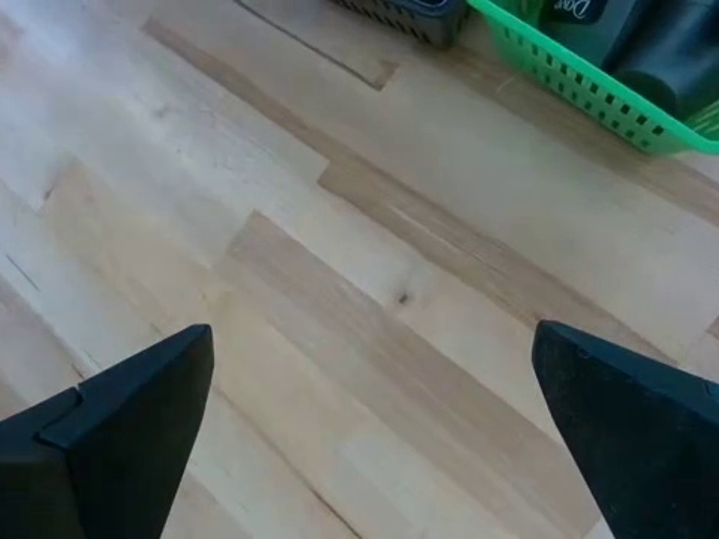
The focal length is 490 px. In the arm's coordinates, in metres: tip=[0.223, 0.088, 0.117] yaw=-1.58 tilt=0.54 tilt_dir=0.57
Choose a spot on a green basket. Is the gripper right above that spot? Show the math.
Green basket: at (716, 129)
Spot straight below the gripper: (448, 329)
Error right in the picture: about 0.100 m
Error up in the picture: about 0.074 m
Picture right, in the arm's axes = (cos(yaw), sin(yaw)) = (cos(-1.58), sin(-1.58)) = (-0.009, -1.000)
Picture up, in the arm's axes = (-sin(yaw), cos(yaw)) = (1.000, -0.009)
Move = error right * picture right + error up * picture up = 0.100 * (-0.009, -1.000) + 0.074 * (1.000, -0.009) = (0.073, -0.101) m
Goal = tip + move = (0.223, 0.088) + (0.073, -0.101) = (0.296, -0.013) m
Length of the move = sqrt(0.073^2 + (-0.101)^2) = 0.125 m
Lined up (within 0.02 m)? 0.125 >= 0.02, so no
